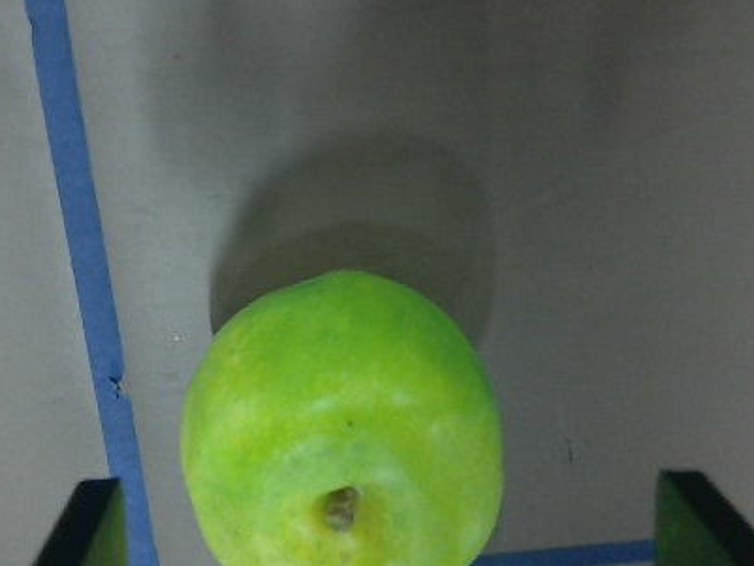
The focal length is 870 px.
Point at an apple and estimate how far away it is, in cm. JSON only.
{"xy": [343, 471], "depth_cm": 19.4}
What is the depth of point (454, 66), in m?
0.229
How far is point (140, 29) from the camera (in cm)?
22.2
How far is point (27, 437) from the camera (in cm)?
26.6
